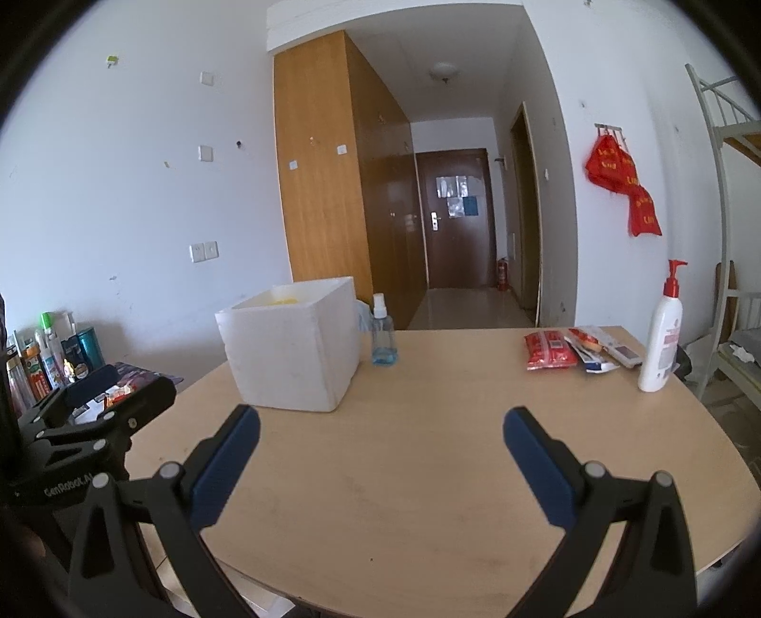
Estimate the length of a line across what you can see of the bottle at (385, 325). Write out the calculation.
Actual size ≈ 11.3 cm
Edge pixels: (385, 302), (385, 365)
Size in pixels = 365 - 302 = 63 px
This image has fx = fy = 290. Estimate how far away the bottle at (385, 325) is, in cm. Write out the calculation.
Depth = focal length × actual size / size in pixels = 290 × 11.3 / 63 = 52.0 cm
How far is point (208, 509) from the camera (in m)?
0.060
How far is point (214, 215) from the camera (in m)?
1.234
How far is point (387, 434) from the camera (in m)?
0.339
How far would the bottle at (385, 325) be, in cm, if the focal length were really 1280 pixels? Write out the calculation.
Depth = focal length × actual size / size in pixels = 1280 × 11.3 / 63 = 229.6 cm
